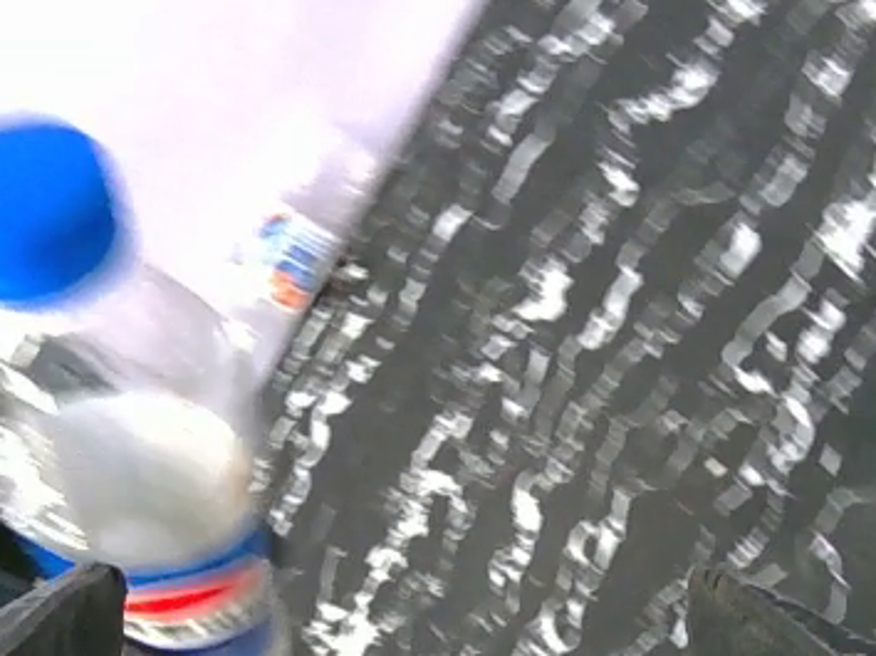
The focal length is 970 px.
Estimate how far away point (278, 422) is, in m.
0.786
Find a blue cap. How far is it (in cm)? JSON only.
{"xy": [23, 201], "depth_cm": 15.1}
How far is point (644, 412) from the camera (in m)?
0.538
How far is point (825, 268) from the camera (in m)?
0.485
